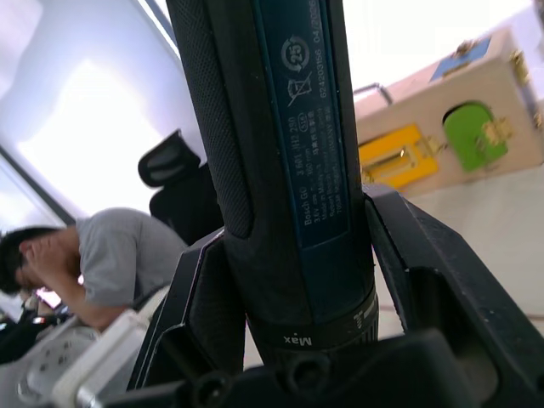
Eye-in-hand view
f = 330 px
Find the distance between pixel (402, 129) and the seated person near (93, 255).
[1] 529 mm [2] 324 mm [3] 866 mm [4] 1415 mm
3

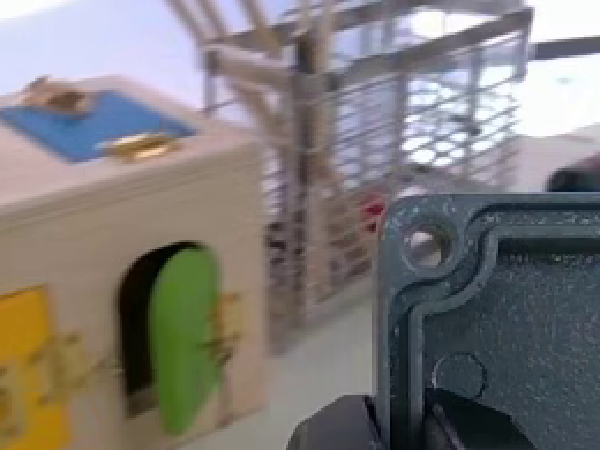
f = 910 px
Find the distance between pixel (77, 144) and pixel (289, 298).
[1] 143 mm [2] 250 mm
1

